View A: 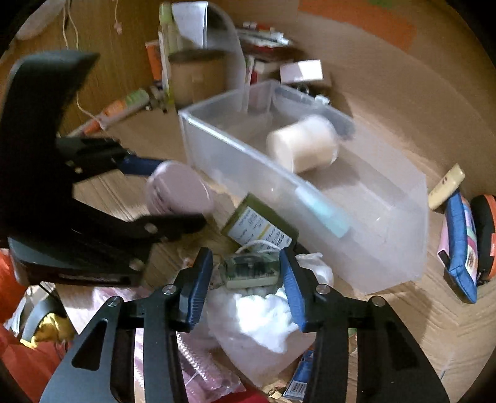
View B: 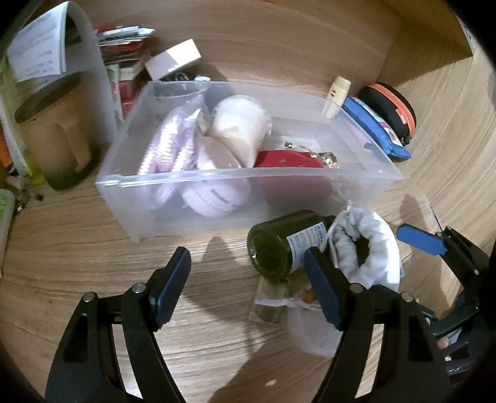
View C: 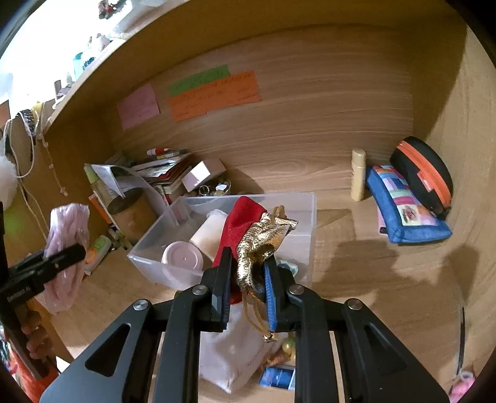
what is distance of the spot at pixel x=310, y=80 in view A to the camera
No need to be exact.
About 24 cm.
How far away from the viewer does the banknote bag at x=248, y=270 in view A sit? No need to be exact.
About 11 cm.
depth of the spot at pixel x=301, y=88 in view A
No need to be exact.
About 26 cm.
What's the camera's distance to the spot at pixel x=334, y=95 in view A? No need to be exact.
About 29 cm.
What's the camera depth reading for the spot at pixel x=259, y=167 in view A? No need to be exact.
About 14 cm.
